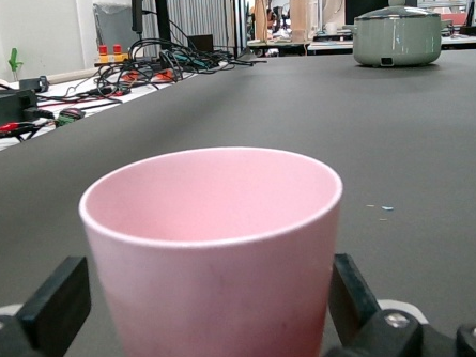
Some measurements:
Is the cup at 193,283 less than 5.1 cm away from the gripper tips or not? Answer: no
